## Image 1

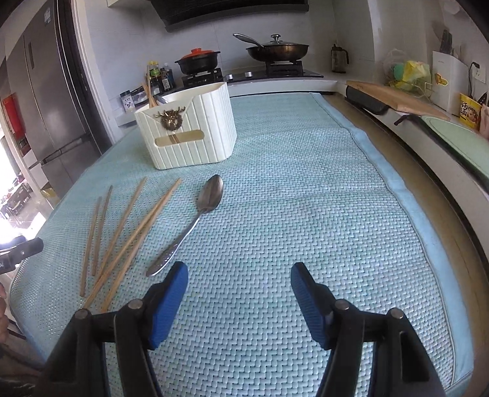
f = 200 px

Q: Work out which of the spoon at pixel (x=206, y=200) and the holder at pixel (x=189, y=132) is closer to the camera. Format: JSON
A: {"value": "spoon"}
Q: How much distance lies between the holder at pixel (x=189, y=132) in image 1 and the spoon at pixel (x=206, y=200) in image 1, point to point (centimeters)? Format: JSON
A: {"value_cm": 13.4}
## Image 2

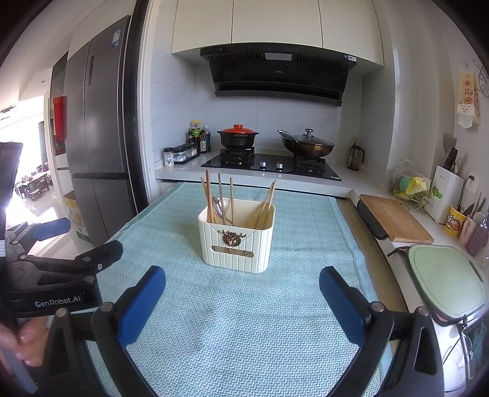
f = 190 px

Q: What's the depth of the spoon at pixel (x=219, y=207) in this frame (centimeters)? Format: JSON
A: {"value_cm": 47.6}
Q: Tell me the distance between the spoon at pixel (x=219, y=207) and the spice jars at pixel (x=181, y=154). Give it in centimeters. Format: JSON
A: {"value_cm": 71.1}
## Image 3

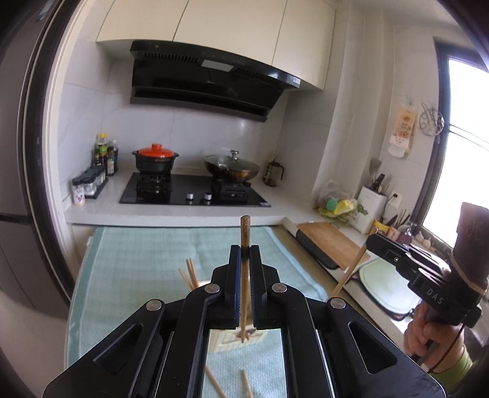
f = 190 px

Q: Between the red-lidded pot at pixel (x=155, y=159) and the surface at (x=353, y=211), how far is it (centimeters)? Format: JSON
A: {"value_cm": 108.4}
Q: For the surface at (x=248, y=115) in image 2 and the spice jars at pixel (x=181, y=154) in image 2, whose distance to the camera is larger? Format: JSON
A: {"value": "surface at (x=248, y=115) in image 2"}
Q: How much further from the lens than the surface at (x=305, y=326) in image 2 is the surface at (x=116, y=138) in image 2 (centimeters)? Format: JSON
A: {"value_cm": 54.8}
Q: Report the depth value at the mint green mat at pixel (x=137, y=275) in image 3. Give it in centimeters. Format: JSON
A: {"value_cm": 47.1}
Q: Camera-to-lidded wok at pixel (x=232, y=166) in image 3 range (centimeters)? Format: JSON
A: {"value_cm": 93.3}
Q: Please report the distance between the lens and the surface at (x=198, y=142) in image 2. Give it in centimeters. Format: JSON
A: {"value_cm": 128.7}
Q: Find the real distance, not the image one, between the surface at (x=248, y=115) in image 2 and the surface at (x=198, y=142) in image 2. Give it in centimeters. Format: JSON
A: {"value_cm": 41.4}
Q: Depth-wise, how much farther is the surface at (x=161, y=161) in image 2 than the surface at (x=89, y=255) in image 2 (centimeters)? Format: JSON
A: {"value_cm": 90.5}
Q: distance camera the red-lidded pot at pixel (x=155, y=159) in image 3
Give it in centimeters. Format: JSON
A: {"value_cm": 81.1}
